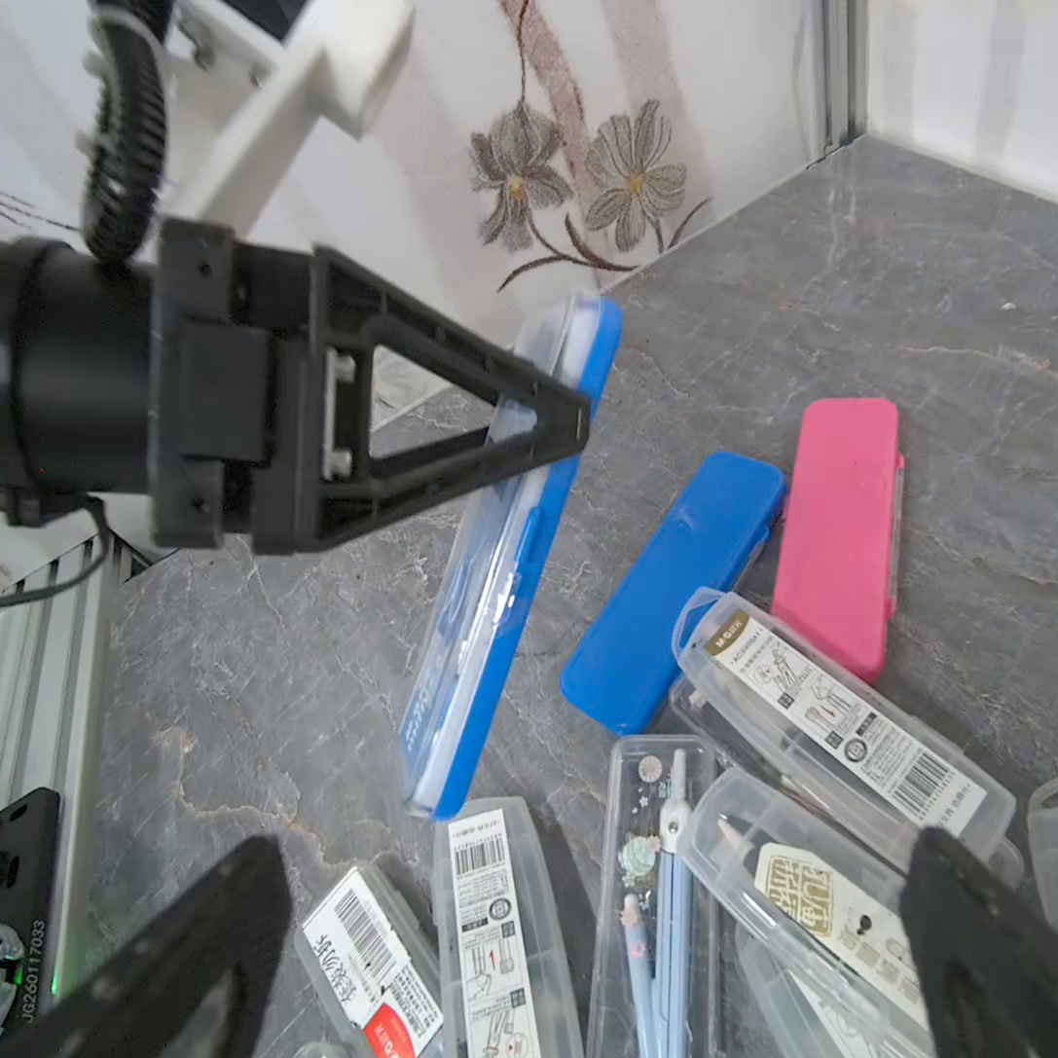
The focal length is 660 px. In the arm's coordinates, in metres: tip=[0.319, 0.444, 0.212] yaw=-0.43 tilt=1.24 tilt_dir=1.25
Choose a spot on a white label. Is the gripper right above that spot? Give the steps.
White label: pixel (883, 754)
Going straight down, the gripper lands at: (749, 1052)
Error right in the picture ≈ 0.066 m
Error up in the picture ≈ 0.074 m
Picture right, in the arm's axes = (cos(yaw), sin(yaw)) = (cos(-0.43), sin(-0.43)) = (0.909, -0.417)
Picture up, in the arm's axes = (-sin(yaw), cos(yaw)) = (0.417, 0.909)
Move = error right × picture right + error up × picture up = 0.066 × (0.909, -0.417) + 0.074 × (0.417, 0.909) = (0.091, 0.040) m
Goal = tip + move = (0.319, 0.444) + (0.091, 0.040) = (0.410, 0.484) m
Distance to move = √(0.091² + 0.040²) = 0.099 m
Lined up (within 0.02 m)? 0.099 ≥ 0.02, so no
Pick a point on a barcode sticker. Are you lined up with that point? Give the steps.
Barcode sticker: pixel (389, 1005)
Going straight down, the gripper lands at: (749, 1052)
Error right in the picture ≈ -0.136 m
Error up in the picture ≈ 0.014 m
Picture right, in the arm's axes = (cos(yaw), sin(yaw)) = (cos(-0.43), sin(-0.43)) = (0.909, -0.417)
Picture up, in the arm's axes = (-sin(yaw), cos(yaw)) = (0.417, 0.909)
Move = error right × picture right + error up × picture up = -0.136 × (0.909, -0.417) + 0.014 × (0.417, 0.909) = (-0.118, 0.069) m
Goal = tip + move = (0.319, 0.444) + (-0.118, 0.069) = (0.201, 0.513) m
Distance to move = √((-0.118)² + 0.069²) = 0.137 m
Lined up (within 0.02 m)? 0.137 ≥ 0.02, so no
